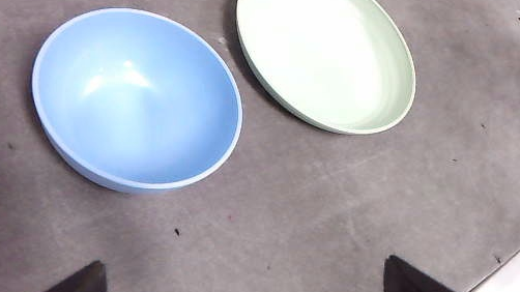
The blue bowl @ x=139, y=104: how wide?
Something like 13.7 centimetres.
